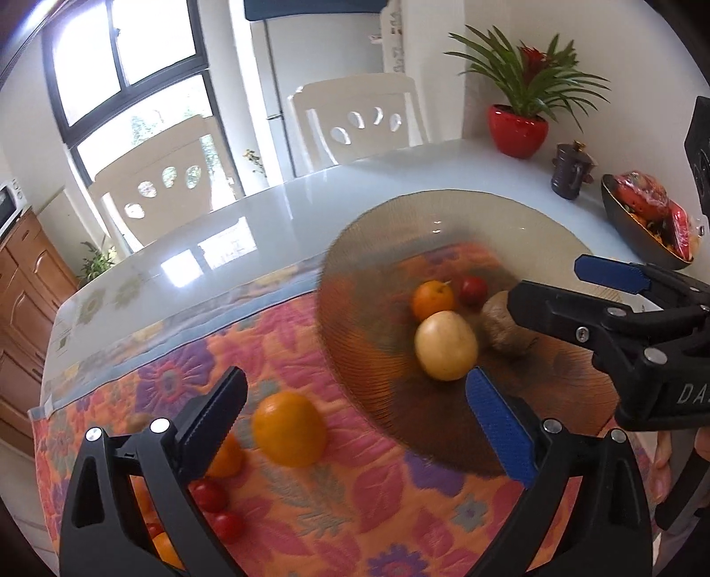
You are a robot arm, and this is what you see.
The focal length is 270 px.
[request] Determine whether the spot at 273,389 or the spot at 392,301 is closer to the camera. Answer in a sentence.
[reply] The nearer to the camera, of the spot at 273,389 and the spot at 392,301, is the spot at 273,389.
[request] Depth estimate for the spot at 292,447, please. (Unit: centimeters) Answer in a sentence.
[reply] The range from the camera to the spot at 292,447 is 15cm.
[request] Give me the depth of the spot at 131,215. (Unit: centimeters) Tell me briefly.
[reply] The depth at the spot at 131,215 is 48cm.
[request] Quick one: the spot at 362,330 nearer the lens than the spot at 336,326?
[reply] No
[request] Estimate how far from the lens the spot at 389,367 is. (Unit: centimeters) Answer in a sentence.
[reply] From where the picture was taken, the spot at 389,367 is about 22cm away.
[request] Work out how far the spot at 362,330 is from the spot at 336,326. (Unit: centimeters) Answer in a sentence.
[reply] The distance of the spot at 362,330 from the spot at 336,326 is about 4cm.
